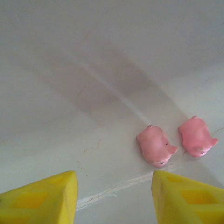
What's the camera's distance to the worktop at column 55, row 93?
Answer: approximately 0.187 meters
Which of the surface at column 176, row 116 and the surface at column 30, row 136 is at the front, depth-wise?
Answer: the surface at column 30, row 136
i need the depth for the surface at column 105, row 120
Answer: approximately 0.200 meters
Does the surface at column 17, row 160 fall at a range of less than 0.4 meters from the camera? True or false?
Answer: true
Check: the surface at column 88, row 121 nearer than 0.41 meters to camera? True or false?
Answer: true
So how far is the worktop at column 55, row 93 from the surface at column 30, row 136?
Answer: approximately 0.049 meters
